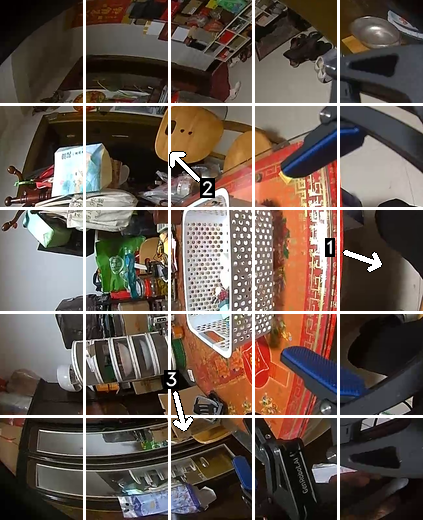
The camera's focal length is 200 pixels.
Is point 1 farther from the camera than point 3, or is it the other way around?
Point 1.
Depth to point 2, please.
About 1.072 metres.
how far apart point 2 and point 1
About 1.321 metres.
